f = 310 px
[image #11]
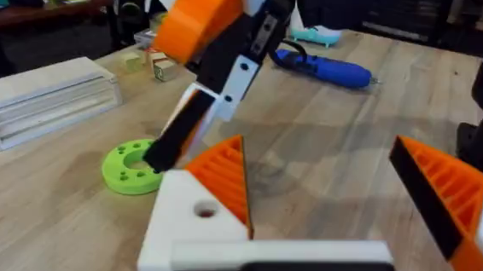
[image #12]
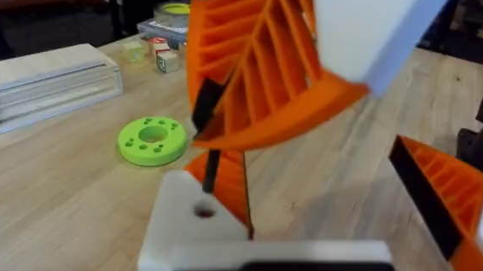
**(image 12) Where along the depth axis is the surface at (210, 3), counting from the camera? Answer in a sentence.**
It's 138 mm away.

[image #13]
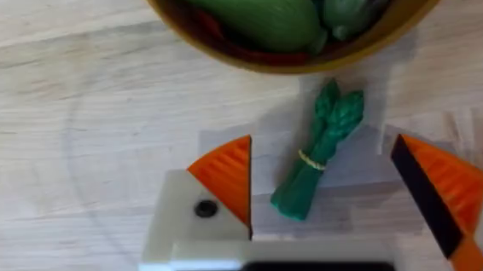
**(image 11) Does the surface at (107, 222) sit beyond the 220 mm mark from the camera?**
yes

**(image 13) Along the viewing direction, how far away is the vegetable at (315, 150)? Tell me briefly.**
Depth: 200 mm.

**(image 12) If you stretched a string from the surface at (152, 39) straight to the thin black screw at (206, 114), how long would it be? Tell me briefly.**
Estimated: 564 mm.

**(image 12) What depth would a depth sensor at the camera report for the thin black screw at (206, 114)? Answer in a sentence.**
It's 141 mm away.

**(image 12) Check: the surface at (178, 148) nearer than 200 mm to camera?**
no

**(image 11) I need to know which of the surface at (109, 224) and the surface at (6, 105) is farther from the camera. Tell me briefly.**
Probably the surface at (6, 105).

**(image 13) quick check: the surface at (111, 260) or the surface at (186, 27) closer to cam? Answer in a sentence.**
It's the surface at (186, 27).

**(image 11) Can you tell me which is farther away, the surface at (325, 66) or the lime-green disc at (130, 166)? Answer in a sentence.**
The surface at (325, 66) is the more distant one.

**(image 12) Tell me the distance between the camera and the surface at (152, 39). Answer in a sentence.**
That's 645 mm.

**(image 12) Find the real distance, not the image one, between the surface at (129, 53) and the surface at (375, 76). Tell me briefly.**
Straight line: 595 mm.

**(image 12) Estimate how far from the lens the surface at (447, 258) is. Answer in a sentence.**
It's 120 mm away.

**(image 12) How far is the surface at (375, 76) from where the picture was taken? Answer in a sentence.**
That's 95 mm.

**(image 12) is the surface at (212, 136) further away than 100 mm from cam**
yes

